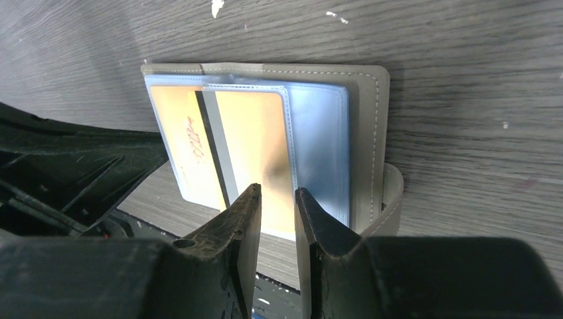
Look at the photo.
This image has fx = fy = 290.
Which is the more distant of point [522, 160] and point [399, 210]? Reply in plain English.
As for point [522, 160] and point [399, 210], the farther away is point [399, 210].
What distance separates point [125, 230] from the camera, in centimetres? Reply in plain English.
The range from the camera to point [125, 230] is 37.7 cm.
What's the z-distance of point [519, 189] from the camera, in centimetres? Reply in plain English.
Point [519, 189] sits 10.0 cm from the camera.
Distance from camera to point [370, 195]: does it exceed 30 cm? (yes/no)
no
